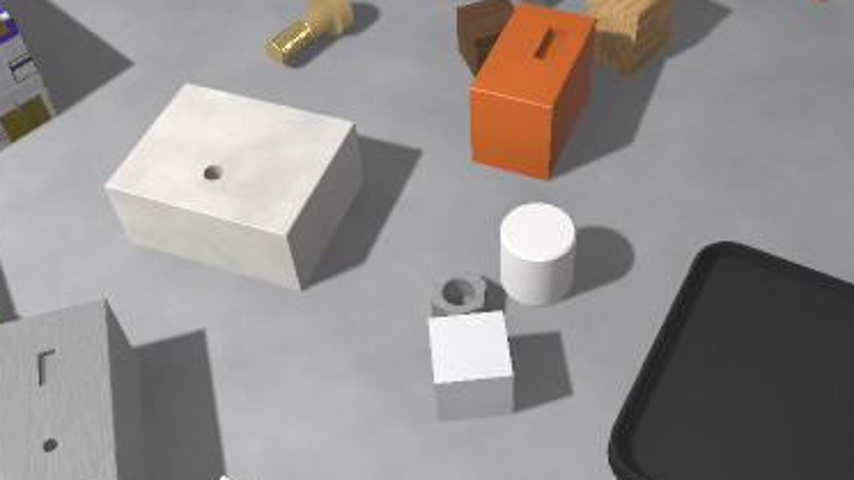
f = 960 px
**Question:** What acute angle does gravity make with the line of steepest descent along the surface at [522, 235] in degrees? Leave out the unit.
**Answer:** 90

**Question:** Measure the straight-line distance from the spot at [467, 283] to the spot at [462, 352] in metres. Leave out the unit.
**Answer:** 0.060

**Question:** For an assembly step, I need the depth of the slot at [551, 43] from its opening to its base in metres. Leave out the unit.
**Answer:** 0.006

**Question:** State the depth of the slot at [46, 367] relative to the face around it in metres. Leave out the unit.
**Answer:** 0.003

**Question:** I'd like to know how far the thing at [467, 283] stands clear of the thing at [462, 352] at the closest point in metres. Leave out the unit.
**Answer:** 0.013

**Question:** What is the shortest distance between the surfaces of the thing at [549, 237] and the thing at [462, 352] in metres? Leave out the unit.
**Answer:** 0.029

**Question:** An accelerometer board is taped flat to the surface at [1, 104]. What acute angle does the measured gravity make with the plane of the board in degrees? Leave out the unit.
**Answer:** 0

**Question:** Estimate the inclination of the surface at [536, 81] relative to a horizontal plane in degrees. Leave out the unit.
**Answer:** 0

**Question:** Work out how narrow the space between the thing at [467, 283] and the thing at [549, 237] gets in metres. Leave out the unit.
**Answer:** 0.010

